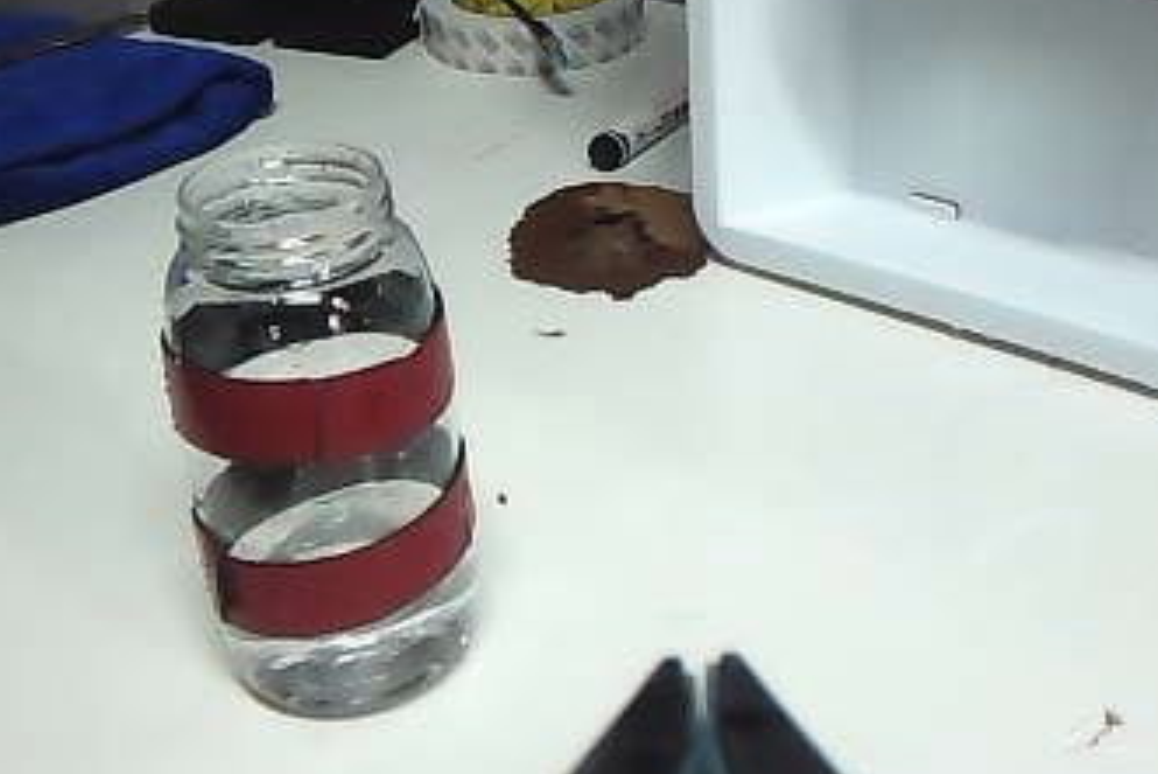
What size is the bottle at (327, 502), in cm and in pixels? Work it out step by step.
Physical size ≈ 13.5 cm
Edges: (277, 148), (358, 713)
Size in the image = √((358 − 277)² + (713 − 148)²) = 571 px
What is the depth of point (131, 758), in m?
0.376
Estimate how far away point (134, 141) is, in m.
0.705
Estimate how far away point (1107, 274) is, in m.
0.535
